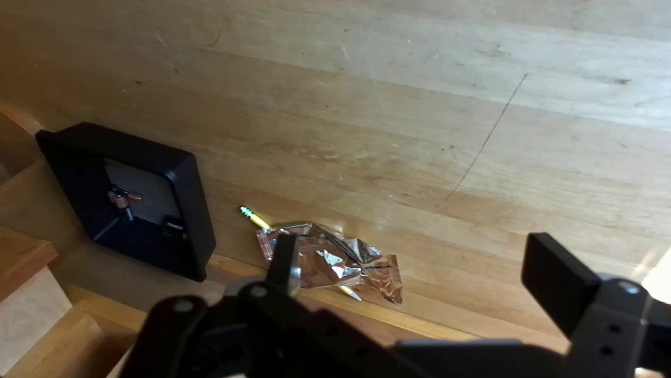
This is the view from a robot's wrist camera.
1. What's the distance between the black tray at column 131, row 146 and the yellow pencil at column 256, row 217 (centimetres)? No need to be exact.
15
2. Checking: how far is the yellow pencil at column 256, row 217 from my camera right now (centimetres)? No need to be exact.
46
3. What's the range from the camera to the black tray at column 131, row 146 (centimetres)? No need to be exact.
43
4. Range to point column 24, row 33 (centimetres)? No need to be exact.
42
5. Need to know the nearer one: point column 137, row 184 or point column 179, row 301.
point column 179, row 301
